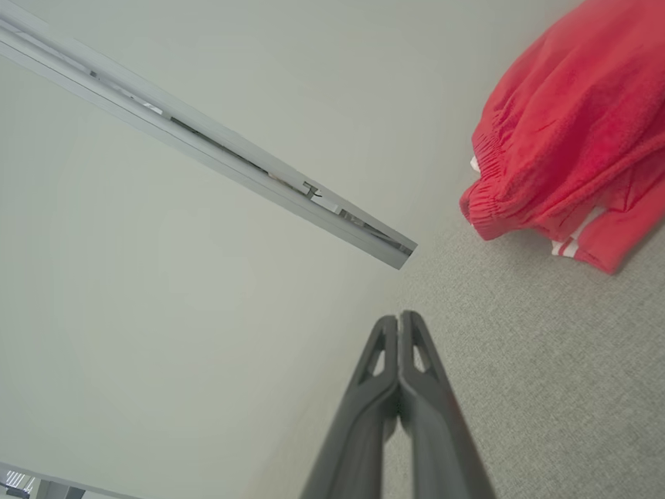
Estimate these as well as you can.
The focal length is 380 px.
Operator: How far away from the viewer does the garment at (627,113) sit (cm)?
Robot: 19.7
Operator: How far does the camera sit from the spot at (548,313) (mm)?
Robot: 213
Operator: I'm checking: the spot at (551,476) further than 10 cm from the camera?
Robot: yep
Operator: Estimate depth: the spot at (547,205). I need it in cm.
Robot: 23.1
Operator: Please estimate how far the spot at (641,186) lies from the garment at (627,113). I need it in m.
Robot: 0.042
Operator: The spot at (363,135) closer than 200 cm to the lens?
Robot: yep
